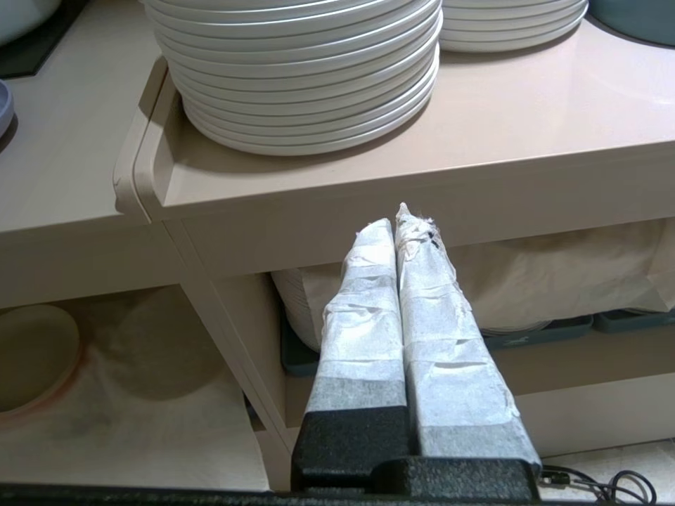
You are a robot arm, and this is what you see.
Question: Guess how far point (294, 362) is from the lens. Answer in centimeters. Number only.
Answer: 72.8

Question: Taking depth into account, what's the distance between point (263, 399) and point (551, 270) (centimeters)? Number only.
Answer: 43.3

Question: Check which of point (630, 67) and point (551, 270) is farther from the camera.
Answer: point (551, 270)

Question: Camera distance of point (178, 316) (centimeters)? Number only.
Answer: 77.5

Question: how far is point (3, 232) from point (162, 83) in real life
Answer in centimeters. Number only.
Answer: 18.3

